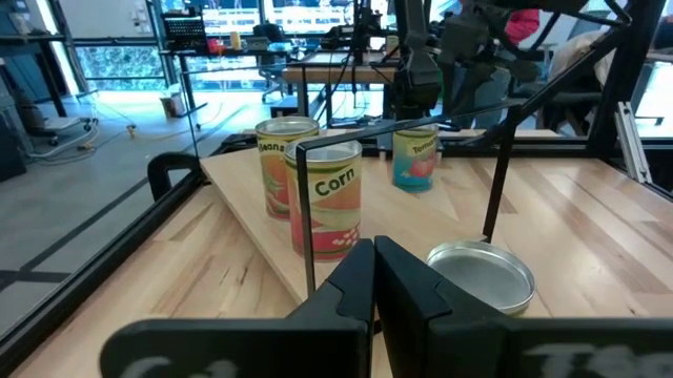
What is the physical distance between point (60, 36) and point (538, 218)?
4571mm

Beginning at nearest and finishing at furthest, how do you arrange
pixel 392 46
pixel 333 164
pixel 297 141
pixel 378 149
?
pixel 333 164 → pixel 297 141 → pixel 378 149 → pixel 392 46

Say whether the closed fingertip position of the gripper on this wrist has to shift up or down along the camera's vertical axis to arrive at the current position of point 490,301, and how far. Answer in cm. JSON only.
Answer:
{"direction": "down", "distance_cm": 4.7}

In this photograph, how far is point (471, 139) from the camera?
0.676m

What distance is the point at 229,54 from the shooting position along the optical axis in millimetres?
3454

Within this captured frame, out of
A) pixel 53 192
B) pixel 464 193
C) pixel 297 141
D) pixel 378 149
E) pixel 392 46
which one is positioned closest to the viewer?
pixel 297 141

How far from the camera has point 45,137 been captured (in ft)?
10.402

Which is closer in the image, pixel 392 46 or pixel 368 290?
pixel 368 290

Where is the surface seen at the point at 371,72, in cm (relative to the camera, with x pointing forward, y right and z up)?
(176.7, 16.5, 62.1)

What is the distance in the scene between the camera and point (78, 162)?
285.4cm

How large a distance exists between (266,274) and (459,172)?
0.391m

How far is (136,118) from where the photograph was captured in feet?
13.162

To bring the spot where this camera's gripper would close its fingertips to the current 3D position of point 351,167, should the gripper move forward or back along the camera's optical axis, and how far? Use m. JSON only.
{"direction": "forward", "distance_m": 0.171}

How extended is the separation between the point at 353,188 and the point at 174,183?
0.421m

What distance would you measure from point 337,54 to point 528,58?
181.8 cm

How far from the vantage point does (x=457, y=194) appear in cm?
52.5

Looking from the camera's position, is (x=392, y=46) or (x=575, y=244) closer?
(x=575, y=244)

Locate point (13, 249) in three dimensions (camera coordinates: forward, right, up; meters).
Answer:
(1.771, -1.714, -0.298)

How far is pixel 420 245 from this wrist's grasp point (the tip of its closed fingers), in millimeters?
233

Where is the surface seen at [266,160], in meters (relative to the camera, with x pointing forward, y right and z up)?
(0.347, -0.075, 0.033)

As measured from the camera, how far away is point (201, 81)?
4111 millimetres

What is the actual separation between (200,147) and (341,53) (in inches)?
64.87

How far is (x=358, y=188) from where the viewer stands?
0.297 meters

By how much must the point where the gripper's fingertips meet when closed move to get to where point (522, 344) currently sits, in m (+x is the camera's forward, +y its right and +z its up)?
(-0.074, 0.009, 0.003)

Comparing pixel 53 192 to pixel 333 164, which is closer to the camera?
pixel 333 164

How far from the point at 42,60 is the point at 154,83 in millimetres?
995

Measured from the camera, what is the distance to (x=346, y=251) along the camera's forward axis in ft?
1.021
